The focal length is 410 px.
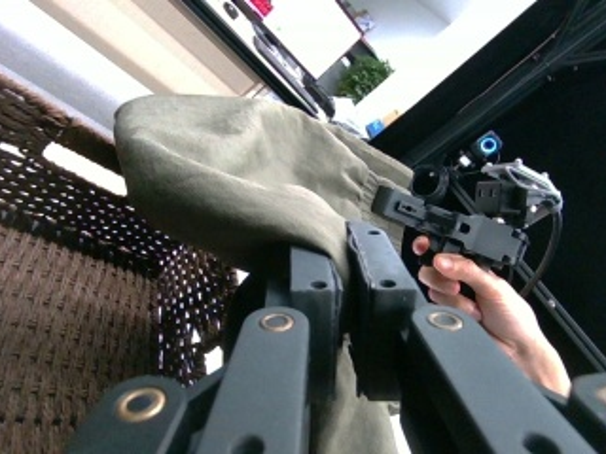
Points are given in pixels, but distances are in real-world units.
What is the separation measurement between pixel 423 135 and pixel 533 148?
0.380 metres

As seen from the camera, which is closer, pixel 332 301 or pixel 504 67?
pixel 332 301

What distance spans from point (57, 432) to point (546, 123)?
5.258ft

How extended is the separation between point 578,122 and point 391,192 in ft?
4.417

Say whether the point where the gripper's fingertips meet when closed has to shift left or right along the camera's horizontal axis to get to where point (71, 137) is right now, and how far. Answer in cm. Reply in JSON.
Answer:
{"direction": "left", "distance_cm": 20.1}

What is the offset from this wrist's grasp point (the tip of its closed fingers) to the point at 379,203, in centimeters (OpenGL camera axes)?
(5.5, 2.7, -23.3)

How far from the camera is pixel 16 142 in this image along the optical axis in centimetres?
32.6

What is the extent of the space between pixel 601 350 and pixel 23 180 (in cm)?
143.5

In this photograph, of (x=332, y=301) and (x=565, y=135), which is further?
(x=565, y=135)

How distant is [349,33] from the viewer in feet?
6.855

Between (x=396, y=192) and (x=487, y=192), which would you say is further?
(x=487, y=192)

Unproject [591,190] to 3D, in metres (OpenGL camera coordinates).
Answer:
(0.907, 0.116, -1.285)

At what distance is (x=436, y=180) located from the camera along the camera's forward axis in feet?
5.130

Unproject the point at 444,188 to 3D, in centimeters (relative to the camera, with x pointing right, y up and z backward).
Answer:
(52.6, 14.5, -153.5)

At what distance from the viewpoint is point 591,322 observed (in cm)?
121.4

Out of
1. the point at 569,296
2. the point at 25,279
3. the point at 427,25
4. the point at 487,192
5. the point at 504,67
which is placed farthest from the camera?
the point at 427,25

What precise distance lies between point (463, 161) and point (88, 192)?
56.11 inches

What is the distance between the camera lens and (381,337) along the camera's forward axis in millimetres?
82

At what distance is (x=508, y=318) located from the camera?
13.82 inches

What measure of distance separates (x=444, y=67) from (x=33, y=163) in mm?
2750

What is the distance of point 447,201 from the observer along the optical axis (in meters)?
1.625

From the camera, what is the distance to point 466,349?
0.208ft

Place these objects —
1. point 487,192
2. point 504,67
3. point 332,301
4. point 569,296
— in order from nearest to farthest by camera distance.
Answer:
point 332,301 < point 487,192 < point 569,296 < point 504,67

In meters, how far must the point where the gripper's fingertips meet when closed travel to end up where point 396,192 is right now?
0.244

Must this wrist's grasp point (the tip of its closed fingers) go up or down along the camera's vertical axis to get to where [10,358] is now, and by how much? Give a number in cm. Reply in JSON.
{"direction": "down", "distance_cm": 8.7}

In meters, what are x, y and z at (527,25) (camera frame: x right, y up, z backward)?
(0.726, 0.652, -1.323)

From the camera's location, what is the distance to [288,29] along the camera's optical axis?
2003mm
